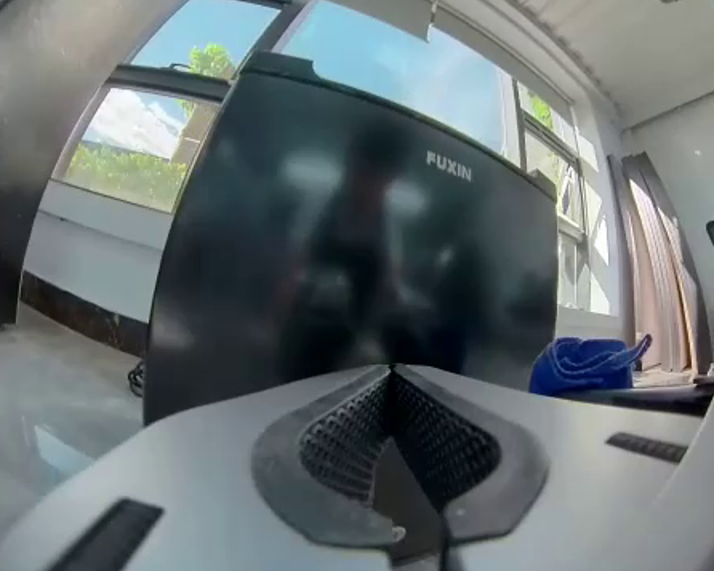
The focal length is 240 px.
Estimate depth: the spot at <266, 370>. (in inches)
Looks like 6.6 in.

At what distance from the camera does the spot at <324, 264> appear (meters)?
Somewhere near 0.175 m.

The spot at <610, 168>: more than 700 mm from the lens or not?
yes

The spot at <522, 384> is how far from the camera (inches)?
Estimated at 9.2 in.

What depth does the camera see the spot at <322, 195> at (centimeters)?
It's roughly 17.3 cm from the lens.

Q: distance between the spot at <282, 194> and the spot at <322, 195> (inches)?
roughly 1.2 in

